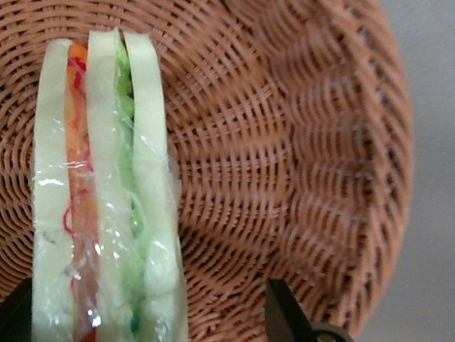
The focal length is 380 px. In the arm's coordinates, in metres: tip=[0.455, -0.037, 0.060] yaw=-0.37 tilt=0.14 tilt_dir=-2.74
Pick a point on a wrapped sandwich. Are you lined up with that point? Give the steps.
Wrapped sandwich: pixel (106, 218)
Going straight down, the gripper lands at: (158, 285)
Offset right in the image ≈ -0.011 m
Offset up in the image ≈ 0.043 m
Image right, in the arm's axes = (cos(yaw), sin(yaw)) = (cos(-0.37), sin(-0.37)) = (0.932, -0.362)
Image up, in the arm's axes = (-sin(yaw), cos(yaw)) = (0.362, 0.932)
Move = offset right × image right + offset up × image up = -0.011 × (0.932, -0.362) + 0.043 × (0.362, 0.932) = (0.005, 0.044) m
Goal = tip + move = (0.455, -0.037) + (0.005, 0.044) = (0.460, 0.007) m
Length of the move = √(0.005² + 0.044²) = 0.044 m
Lined up (within 0.02 m)? 0.044 ≥ 0.02, so no
